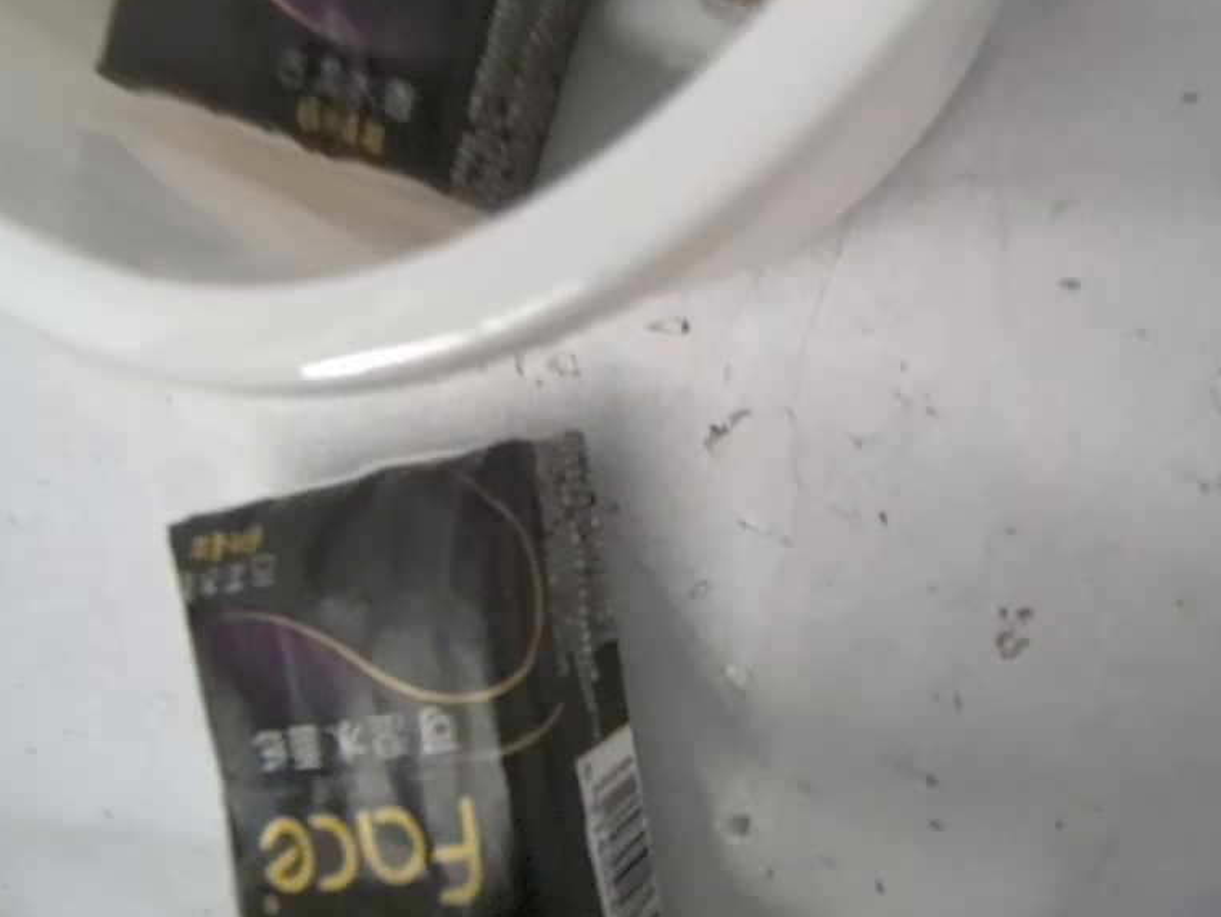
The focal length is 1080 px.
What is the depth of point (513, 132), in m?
0.12
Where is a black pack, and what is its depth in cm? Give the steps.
Position in the image: (401, 603)
Edge pixels: (233, 841), (638, 773)
Apparent size = sqrt((638 - 233)^2 + (841 - 773)^2) = 411 px
Actual size: about 4.3 cm
Depth = focal length * actual size / apparent size = 1080 * 4.3 / 411 = 11.3 cm
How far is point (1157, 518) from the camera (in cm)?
10.6
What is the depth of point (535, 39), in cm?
11.3
